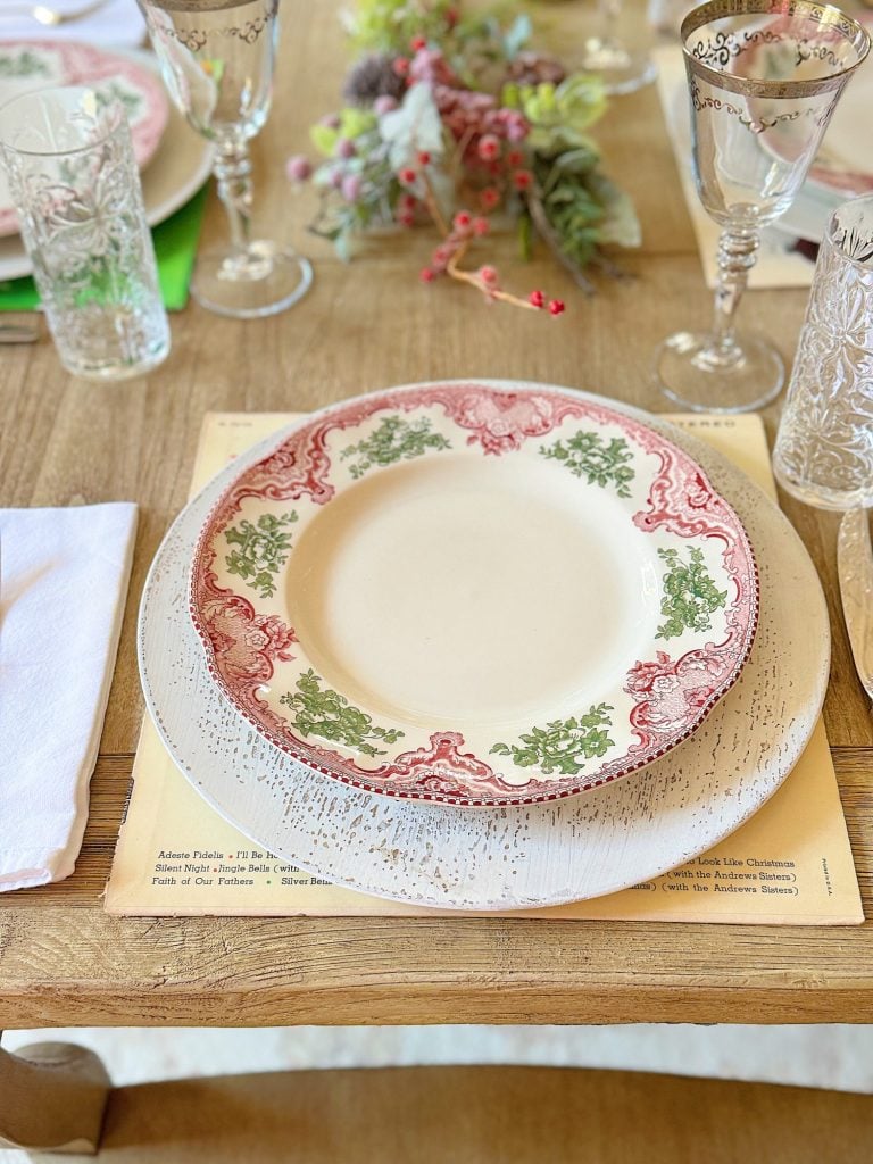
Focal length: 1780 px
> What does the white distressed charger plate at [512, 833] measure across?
approx. 280 mm
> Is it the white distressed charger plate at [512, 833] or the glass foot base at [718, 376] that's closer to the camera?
the white distressed charger plate
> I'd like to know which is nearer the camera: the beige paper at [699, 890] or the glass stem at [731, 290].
the beige paper
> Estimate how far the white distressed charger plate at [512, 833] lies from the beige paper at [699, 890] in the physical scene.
approx. 86 mm
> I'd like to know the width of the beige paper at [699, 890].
approx. 311 mm
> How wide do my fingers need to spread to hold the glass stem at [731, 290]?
approx. 15 mm
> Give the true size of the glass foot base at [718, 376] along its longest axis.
approx. 74 mm
